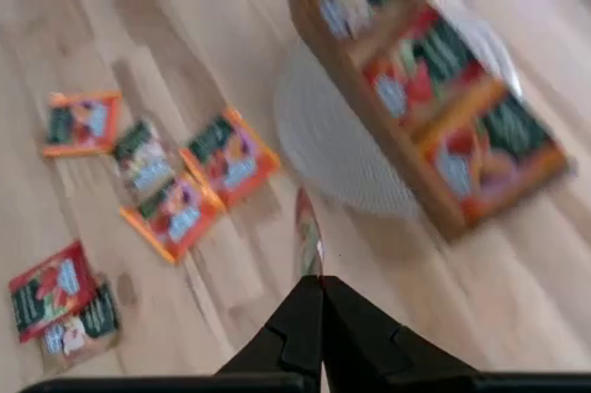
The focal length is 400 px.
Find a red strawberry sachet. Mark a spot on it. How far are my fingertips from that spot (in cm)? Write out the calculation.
Where the fingertips would meet: pixel (326, 289), depth ≈ 10.9 cm
Red strawberry sachet: pixel (53, 290), depth ≈ 34.6 cm
Ahead = object depth − fingertip depth = 34.6 − 10.9 = 23.7 cm
Right of the fingertips ≈ -21.5 cm
Down from the fingertips ≈ 4.1 cm
Straight-line distance = √(ahead² + right² + down²) = √(23.7² + (-21.5)² + 4.1²) = 32.3 cm
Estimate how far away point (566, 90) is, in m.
0.309
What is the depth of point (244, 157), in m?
0.346
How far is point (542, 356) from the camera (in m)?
0.272
